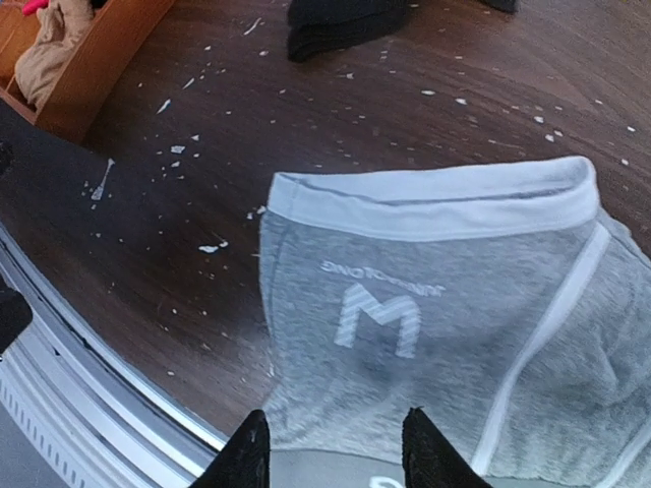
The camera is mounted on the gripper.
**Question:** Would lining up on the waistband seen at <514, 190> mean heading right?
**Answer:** yes

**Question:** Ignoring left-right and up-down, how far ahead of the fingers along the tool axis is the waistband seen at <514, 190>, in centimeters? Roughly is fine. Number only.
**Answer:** 9

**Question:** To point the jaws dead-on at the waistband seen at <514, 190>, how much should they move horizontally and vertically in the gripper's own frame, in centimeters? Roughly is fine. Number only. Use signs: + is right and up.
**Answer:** 9, 5

